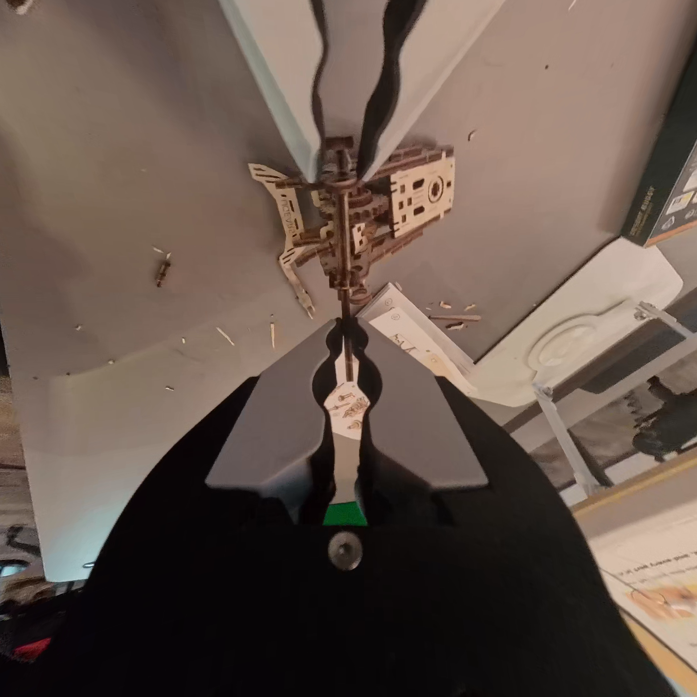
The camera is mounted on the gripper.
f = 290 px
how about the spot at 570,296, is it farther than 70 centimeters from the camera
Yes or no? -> no
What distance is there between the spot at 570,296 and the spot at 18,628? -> 247.1 centimeters
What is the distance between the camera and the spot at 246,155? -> 15.5 centimeters
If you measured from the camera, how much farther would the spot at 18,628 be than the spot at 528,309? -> 107.4 centimeters
